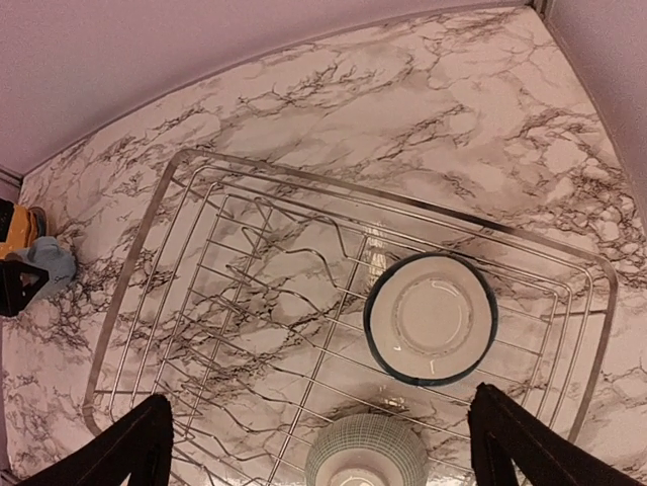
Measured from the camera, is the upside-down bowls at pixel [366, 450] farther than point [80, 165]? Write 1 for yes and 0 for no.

0

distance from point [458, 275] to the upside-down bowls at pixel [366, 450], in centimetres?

15.1 centimetres

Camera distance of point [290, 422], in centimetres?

About 32.5 centimetres from the camera.

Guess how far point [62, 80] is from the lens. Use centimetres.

The camera is 45.8 centimetres from point [62, 80].

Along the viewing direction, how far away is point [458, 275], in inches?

Roughly 9.5 inches.

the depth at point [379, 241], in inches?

The depth is 13.9 inches.

